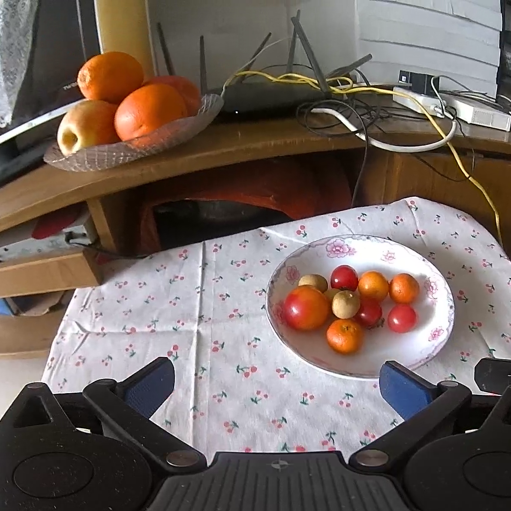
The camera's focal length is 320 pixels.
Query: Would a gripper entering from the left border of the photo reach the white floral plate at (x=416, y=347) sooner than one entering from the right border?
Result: no
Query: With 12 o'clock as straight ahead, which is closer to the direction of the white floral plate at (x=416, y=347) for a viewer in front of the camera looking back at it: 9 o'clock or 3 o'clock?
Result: 9 o'clock
